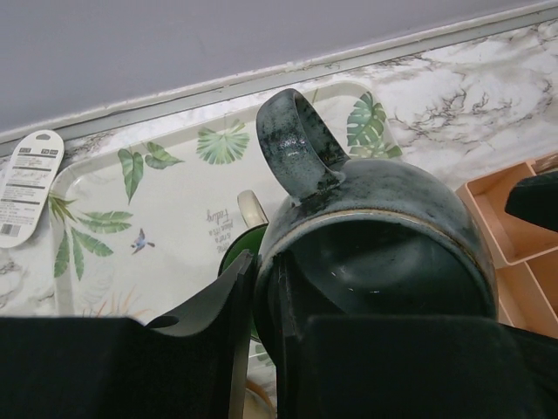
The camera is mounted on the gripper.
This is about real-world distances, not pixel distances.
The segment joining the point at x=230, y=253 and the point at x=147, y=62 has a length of 11.9 in.
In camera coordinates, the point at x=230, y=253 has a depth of 11.7 in.
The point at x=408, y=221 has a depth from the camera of 3.9 in.
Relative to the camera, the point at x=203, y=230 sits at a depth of 16.5 in.
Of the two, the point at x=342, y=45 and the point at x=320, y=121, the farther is the point at x=342, y=45.
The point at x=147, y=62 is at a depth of 17.4 in.
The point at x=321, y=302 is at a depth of 3.4 in.
